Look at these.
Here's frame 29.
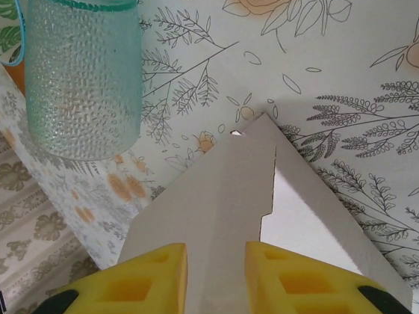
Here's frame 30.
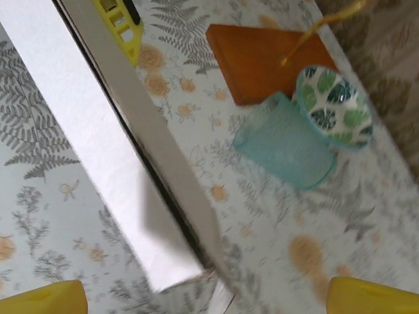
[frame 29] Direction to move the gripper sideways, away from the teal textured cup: right.
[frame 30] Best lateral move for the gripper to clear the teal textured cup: left.
